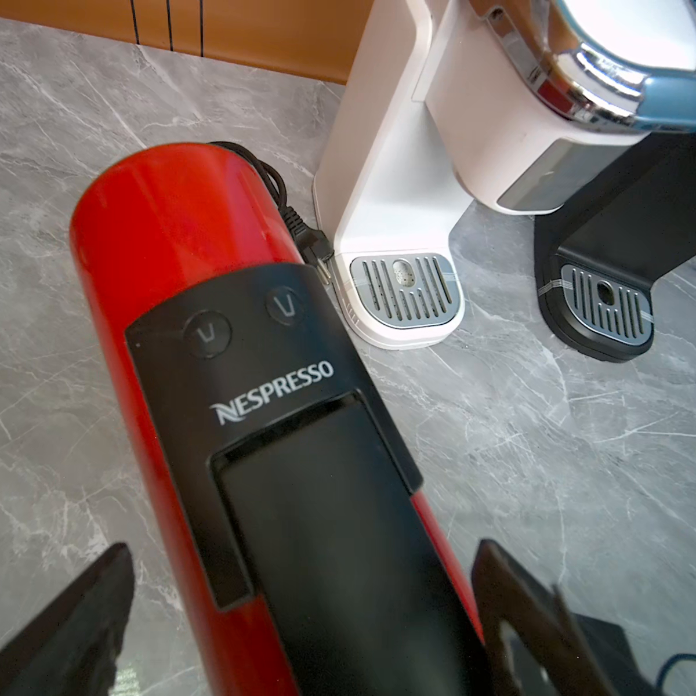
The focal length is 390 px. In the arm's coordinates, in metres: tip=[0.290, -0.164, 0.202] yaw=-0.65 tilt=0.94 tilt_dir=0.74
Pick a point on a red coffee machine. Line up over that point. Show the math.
Red coffee machine: at (182, 242)
Spot straight below the gripper: (305, 562)
Error right in the picture ~ -0.039 m
Error up in the picture ~ 0.081 m
Picture right, in the arm's axes = (cos(yaw), sin(yaw)) = (cos(-0.65), sin(-0.65)) = (0.796, -0.605)
Picture up, in the arm's axes = (-sin(yaw), cos(yaw)) = (0.605, 0.796)
Move = error right * picture right + error up * picture up = -0.039 * (0.796, -0.605) + 0.081 * (0.605, 0.796) = (0.018, 0.088) m
Goal = tip + move = (0.290, -0.164) + (0.018, 0.088) = (0.308, -0.076) m
Distance to move = sqrt(0.018**2 + 0.088**2) = 0.090 m
Lined up before the move (within 0.02 m)? 0.090 >= 0.02, so no
